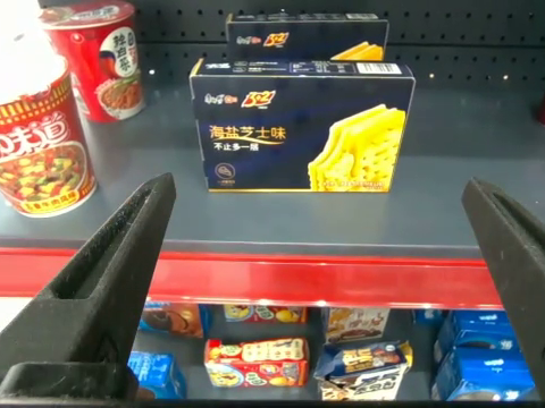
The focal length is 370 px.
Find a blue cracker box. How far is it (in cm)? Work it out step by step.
Pixel: (301, 120)
Edge pixels: (196, 125), (404, 127)
Size in the image = √((404 - 196)² + (127 - 125)²) = 208 px
True size ≈ 15.7 cm
Distance = focal length × true size / size in the image = 370 × 15.7 / 208 = 27.9 cm
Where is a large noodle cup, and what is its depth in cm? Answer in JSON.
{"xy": [21, 135], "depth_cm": 24.5}
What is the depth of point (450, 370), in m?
0.535
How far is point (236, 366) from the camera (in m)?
0.554
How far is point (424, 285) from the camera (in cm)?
27.7
